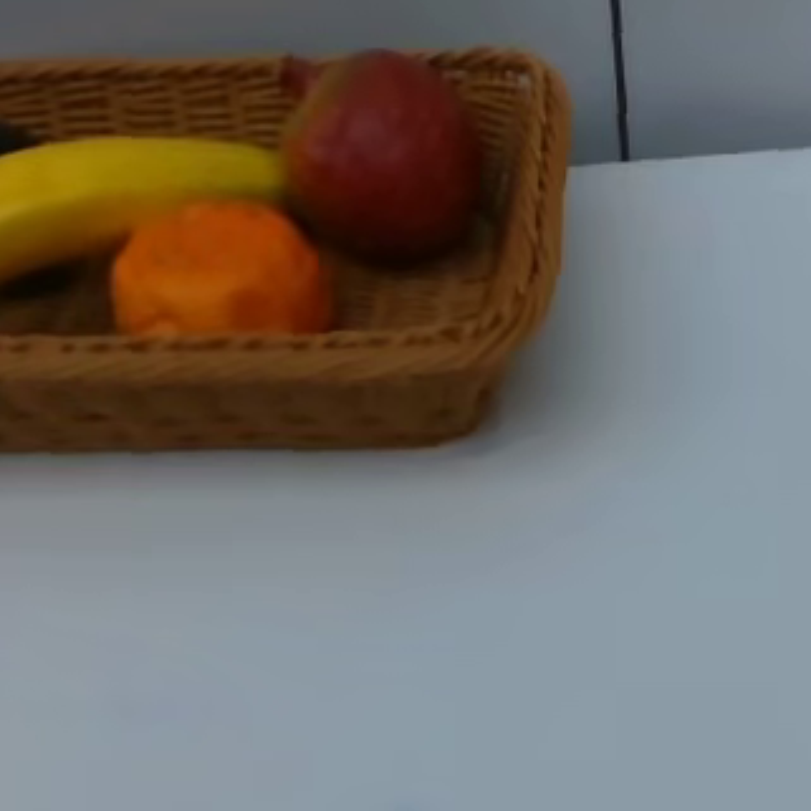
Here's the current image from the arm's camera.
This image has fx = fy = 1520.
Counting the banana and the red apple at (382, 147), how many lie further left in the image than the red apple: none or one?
one

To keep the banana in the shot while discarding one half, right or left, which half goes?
right

